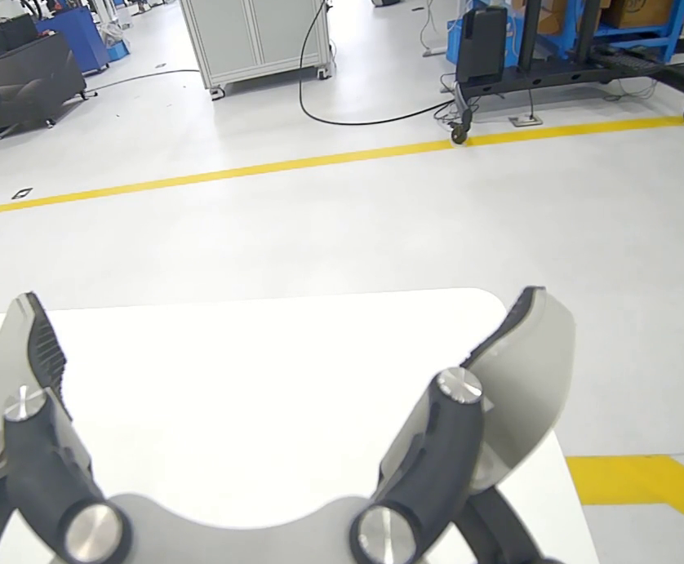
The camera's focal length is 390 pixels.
Input: depth of the table at (238,375)
Output: 0.404 m
Input: depth of the spot at pixel (428,184)
Output: 1.701 m
Input: depth of the spot at pixel (317,104)
Output: 2.475 m
Input: depth of the spot at pixel (210,208)
Output: 1.732 m
